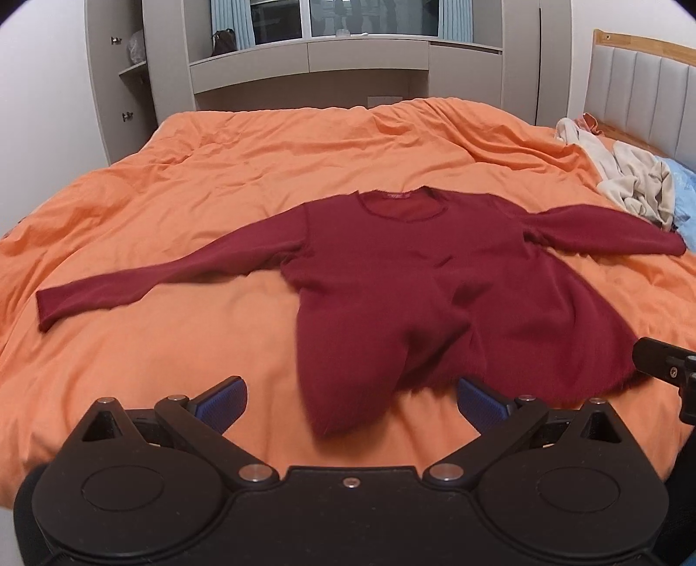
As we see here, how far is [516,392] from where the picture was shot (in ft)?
0.768

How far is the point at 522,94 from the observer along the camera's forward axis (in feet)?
5.091

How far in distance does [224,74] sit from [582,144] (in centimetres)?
180.9

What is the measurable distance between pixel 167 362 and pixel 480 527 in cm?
23.9

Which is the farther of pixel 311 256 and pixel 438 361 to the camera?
pixel 311 256

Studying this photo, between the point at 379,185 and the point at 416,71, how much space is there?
1534 millimetres

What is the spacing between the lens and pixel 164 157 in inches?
34.87

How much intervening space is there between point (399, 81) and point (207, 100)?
49.04 inches

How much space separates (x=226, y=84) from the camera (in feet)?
4.816

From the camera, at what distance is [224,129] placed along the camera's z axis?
106.7 centimetres

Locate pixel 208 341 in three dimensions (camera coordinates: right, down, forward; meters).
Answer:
(-0.117, 0.033, 0.243)

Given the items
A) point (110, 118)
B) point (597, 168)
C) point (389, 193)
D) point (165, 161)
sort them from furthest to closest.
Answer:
1. point (110, 118)
2. point (165, 161)
3. point (597, 168)
4. point (389, 193)

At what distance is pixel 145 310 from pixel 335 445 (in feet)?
0.776

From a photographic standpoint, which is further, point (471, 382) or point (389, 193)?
point (389, 193)

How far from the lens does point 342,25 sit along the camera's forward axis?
182.0 centimetres

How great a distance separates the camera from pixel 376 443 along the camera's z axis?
0.208m

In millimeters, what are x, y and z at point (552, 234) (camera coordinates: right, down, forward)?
(347, -115, 482)

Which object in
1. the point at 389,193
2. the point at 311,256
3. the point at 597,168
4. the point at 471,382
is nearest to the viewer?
the point at 471,382

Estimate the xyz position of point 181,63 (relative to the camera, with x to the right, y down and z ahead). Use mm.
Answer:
(-1002, -1385, 1324)

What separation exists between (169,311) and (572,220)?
0.656m

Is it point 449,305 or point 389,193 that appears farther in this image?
point 389,193

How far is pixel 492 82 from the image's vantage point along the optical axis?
4.985ft

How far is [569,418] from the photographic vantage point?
79mm
